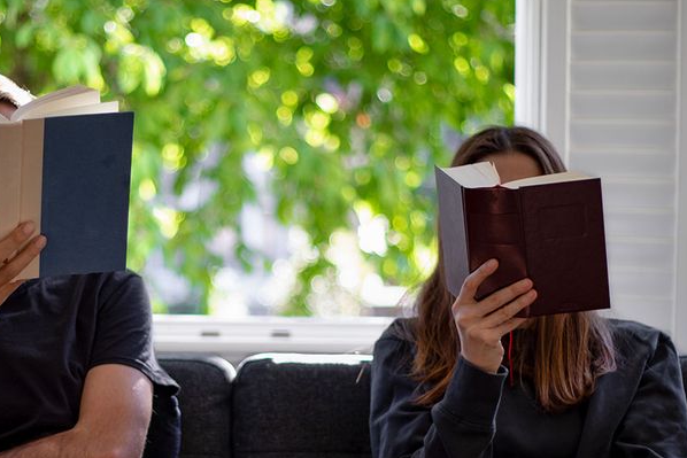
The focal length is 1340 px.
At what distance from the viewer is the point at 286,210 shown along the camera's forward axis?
4829 mm

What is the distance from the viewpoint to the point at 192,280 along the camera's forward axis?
476 centimetres

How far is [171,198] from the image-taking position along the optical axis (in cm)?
481

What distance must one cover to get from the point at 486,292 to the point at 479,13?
2888mm

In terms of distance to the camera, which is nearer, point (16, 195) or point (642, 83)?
point (16, 195)

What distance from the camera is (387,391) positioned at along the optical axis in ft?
6.79

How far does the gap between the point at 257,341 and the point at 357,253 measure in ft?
7.05

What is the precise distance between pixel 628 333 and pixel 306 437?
552mm

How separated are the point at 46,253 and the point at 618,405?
2.87 ft

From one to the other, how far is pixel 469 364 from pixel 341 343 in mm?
947

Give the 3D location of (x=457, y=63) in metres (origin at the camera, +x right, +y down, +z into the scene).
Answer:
(0.39, -0.56, 4.65)

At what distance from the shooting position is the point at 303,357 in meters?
2.33

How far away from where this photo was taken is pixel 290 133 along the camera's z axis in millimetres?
4735

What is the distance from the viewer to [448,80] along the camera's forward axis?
472 cm

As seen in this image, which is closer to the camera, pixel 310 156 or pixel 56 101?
pixel 56 101

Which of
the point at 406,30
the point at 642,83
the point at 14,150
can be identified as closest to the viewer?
the point at 14,150

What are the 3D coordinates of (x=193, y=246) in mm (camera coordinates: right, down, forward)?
(-528, 60, 4705)

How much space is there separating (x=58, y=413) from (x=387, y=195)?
2871 millimetres

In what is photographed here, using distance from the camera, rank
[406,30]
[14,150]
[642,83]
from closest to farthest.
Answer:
[14,150], [642,83], [406,30]

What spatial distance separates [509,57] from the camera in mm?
4808

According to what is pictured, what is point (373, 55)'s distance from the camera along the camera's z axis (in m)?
4.78

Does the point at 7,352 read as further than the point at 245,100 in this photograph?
No

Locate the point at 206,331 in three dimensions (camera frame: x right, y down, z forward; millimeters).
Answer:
(-287, 213, 2788)
